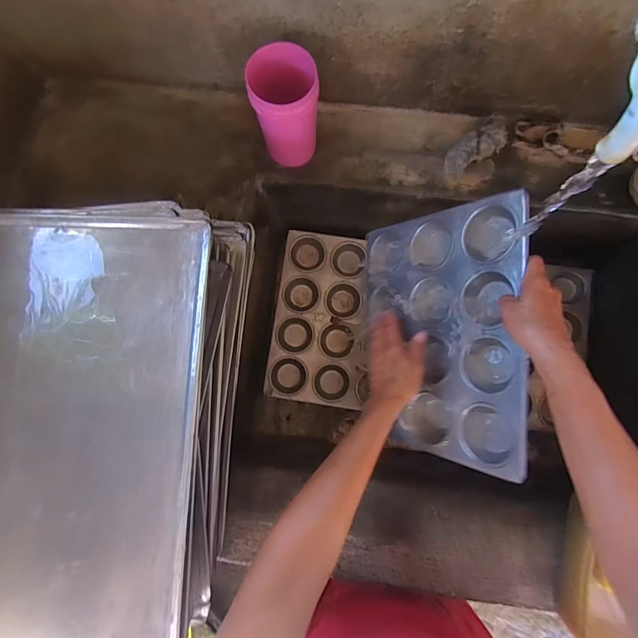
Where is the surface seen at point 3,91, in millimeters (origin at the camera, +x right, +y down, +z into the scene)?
(-469, -339, 531)

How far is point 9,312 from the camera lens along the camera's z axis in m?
0.398

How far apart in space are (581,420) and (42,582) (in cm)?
53.9

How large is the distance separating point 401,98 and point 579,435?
0.512 m

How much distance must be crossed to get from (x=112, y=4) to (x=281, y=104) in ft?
0.871

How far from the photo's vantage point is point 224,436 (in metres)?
0.477

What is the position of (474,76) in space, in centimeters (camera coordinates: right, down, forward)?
(21.5, -33.7, 48.6)

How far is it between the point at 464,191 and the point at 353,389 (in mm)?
397

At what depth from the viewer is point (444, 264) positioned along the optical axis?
0.490 metres

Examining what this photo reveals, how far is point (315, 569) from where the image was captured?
324mm

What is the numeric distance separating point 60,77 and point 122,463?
609mm

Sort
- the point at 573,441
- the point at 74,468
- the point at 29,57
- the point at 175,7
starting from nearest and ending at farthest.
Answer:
1. the point at 573,441
2. the point at 74,468
3. the point at 175,7
4. the point at 29,57

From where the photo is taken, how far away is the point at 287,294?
71.5cm

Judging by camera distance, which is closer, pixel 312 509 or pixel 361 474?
pixel 312 509

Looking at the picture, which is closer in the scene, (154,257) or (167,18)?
(154,257)

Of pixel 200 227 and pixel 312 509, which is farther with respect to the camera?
pixel 200 227

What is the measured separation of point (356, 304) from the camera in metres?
0.723

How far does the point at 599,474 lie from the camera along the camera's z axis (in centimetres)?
31.8

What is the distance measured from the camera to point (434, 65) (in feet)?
1.578

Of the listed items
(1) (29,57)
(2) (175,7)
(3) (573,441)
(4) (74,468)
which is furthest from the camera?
(1) (29,57)

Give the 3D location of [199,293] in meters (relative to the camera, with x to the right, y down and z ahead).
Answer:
(-0.129, -0.028, 0.386)

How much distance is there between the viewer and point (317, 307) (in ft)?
2.316

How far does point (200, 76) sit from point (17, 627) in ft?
2.348
